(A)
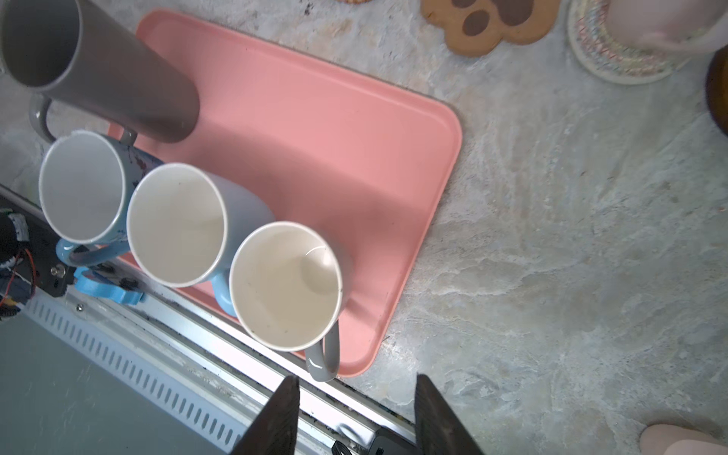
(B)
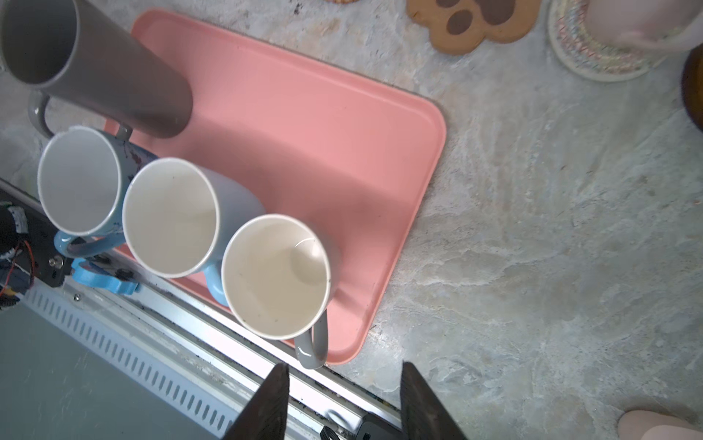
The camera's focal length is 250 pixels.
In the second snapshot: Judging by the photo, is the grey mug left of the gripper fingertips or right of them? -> left
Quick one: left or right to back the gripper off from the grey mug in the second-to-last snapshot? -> right
